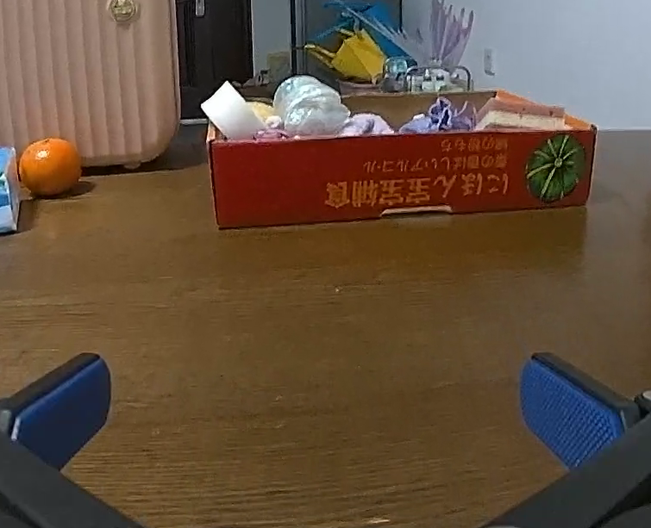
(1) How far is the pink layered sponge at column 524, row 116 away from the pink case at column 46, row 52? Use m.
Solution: about 0.47 m
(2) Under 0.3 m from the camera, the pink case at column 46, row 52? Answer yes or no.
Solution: no
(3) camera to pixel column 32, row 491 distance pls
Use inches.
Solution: about 3 in
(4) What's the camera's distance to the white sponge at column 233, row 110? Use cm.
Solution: about 51 cm
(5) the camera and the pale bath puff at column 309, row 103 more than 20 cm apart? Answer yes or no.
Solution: yes
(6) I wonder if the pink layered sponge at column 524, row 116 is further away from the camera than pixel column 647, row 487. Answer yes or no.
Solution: yes
